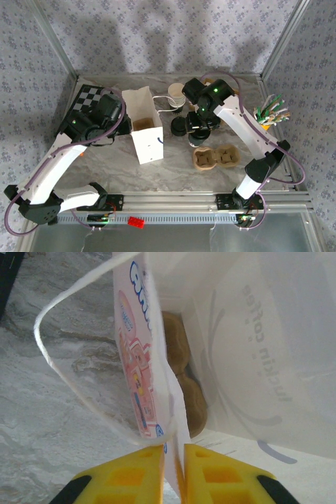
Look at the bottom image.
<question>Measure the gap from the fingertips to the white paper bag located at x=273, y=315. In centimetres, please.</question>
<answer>about 14.1 cm</answer>
